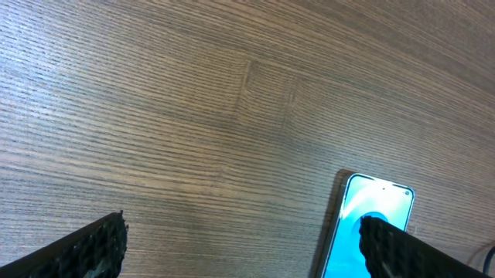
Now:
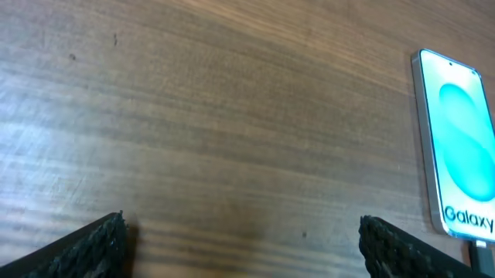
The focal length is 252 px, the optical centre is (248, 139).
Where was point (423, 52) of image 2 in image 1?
[355, 179]
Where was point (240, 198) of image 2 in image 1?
out of view
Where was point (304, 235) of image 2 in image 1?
out of view
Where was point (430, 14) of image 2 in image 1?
[395, 106]
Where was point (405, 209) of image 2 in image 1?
out of view
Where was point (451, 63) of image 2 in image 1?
[384, 188]
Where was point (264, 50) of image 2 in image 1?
[161, 212]
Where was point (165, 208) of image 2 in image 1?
out of view
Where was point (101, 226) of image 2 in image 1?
on the gripper
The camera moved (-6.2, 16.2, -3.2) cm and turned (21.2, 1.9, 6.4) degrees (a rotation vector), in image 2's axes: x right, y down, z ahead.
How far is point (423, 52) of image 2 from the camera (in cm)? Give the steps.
Match in image 1: (355, 179)
Lens distortion: small
Without the rotation = (355, 179) rotated by (-21.2, -1.9, -6.4) degrees = (368, 270)
Parallax in y = 270 − 52 = 218 px
Pixels from centre = 270 − 139 = 131 px
Depth = (focal length × move down − pixels from centre × move ahead) ÷ parallax = (252 × 16.2 − 131 × (-3.2)) ÷ 218 = (4082.4 − (-419.2)) ÷ 218 = 4501.6 ÷ 218 = 20.6 cm
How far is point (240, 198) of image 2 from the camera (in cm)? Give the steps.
Match in image 1: out of view, so can't triangulate
Depth by eye ≈ 12.3 cm
